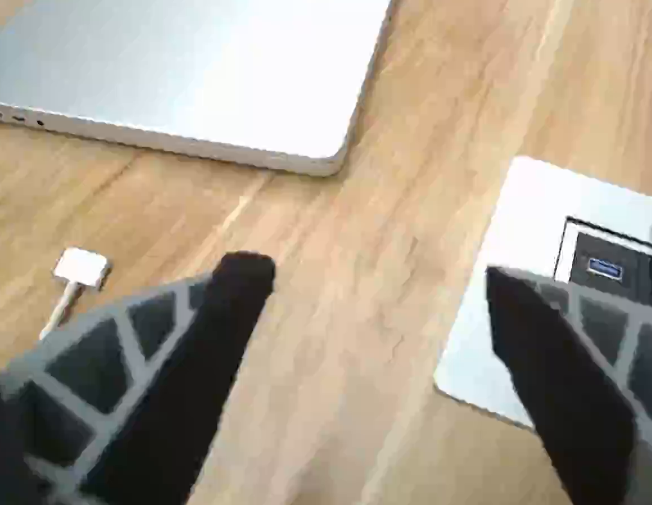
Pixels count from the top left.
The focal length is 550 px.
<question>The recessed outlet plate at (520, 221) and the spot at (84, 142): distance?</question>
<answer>about 8 inches</answer>
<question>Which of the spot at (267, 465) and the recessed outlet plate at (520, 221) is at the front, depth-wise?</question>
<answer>the spot at (267, 465)</answer>
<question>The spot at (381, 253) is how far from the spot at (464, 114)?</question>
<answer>about 4 inches</answer>
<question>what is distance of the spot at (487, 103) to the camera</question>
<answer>about 11 inches</answer>
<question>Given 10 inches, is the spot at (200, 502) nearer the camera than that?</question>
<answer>yes</answer>
